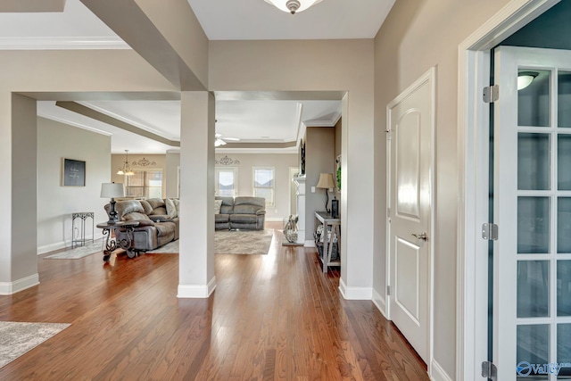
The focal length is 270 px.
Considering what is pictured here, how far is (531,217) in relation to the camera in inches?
59.6

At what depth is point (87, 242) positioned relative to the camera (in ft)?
20.6

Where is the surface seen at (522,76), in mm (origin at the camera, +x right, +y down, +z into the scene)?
(1315, -634, 1503)

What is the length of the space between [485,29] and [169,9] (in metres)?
2.13

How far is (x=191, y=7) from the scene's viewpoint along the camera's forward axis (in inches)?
102

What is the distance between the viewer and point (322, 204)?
5938mm

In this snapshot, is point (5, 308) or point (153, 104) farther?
point (153, 104)

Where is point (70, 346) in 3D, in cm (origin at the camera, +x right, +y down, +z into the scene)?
(-174, 127, 220)

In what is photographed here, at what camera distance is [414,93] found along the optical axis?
2.16 m

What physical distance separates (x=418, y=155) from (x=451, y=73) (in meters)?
0.62

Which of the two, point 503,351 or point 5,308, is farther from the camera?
point 5,308

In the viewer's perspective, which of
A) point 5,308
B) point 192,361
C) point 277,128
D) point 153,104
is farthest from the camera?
point 277,128

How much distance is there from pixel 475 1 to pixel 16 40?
4.57m

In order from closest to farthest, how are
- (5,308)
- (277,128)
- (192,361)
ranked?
(192,361)
(5,308)
(277,128)

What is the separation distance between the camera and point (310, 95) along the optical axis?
129 inches

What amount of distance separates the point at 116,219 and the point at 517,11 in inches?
234

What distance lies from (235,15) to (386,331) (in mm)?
3363

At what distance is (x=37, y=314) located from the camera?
2.75 m

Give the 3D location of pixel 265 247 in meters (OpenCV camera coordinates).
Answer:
(-0.44, 1.24, 5.89)

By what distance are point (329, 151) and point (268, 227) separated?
414 centimetres

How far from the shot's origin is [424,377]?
1846 millimetres

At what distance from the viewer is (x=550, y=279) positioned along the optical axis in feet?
4.93

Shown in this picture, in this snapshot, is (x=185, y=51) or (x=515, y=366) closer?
(x=515, y=366)
